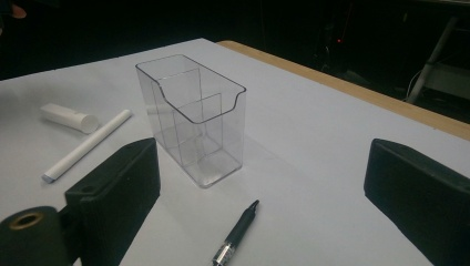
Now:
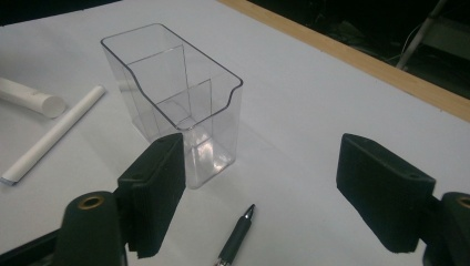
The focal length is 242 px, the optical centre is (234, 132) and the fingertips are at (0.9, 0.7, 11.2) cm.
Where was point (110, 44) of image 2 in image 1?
[143, 67]
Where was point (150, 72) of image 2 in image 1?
[173, 86]
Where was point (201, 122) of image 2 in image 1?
[212, 119]
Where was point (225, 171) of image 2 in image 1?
[233, 175]
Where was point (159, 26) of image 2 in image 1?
[181, 56]
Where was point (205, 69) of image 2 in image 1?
[216, 84]
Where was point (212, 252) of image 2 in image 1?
[220, 237]
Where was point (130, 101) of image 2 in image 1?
[154, 120]
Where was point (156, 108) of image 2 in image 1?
[176, 109]
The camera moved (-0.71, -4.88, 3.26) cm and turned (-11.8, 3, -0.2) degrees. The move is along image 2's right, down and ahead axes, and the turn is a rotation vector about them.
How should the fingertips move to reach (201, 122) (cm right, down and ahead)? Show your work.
Match in image 1: (212, 119)
Lens distortion: small
With the camera's turn undone = (212, 119) rotated by (11.8, -3, 0.2) degrees = (198, 67)
Shift in y = 67 − 122 = -55 px
Pixels from centre = 67 − 132 = -65 px
Depth = (focal length × move down − pixels from centre × move ahead) ÷ shift = (242 × (-4.88) − (-65) × 3.26) ÷ (-55) = (-1180.96 − (-211.9)) ÷ (-55) = -969.06 ÷ (-55) = 17.6 cm
Right of the camera = (x − centre x) × depth ÷ focal length = (201 − 234) × 17.6 ÷ 242 = -2.4 cm
Down from the camera = (y − centre y) × depth ÷ focal length = (122 − 132) × 17.6 ÷ 242 = -0.7 cm
Offset = (right, down, depth) − fingertips = (-2.4, -0.7, 17.6) − (0.9, 0.7, 11.2) = (-3.3, -1.4, 6.4) cm
Would closing now pinch that exact spot? no
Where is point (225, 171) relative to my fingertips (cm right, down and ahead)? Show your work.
Match in image 1: (233, 175)
Lens distortion: small
With the camera's turn undone = (233, 175) rotated by (11.8, -3, 0.2) degrees = (220, 125)
Shift in y = 125 − 171 = -46 px
Pixels from centre = 125 − 132 = -7 px
Depth = (focal length × move down − pixels from centre × move ahead) ÷ shift = (242 × (-4.88) − (-7) × 3.26) ÷ (-46) = (-1180.96 − (-22.82)) ÷ (-46) = -1158.14 ÷ (-46) = 25.2 cm
Right of the camera = (x − centre x) × depth ÷ focal length = (225 − 234) × 25.2 ÷ 242 = -0.9 cm
Down from the camera = (y − centre y) × depth ÷ focal length = (171 − 132) × 25.2 ÷ 242 = 4.1 cm
Offset = (right, down, depth) − fingertips = (-0.9, 4.1, 25.2) − (0.9, 0.7, 11.2) = (-1.8, 3.4, 14.0) cm
Would closing now pinch that exact spot? no
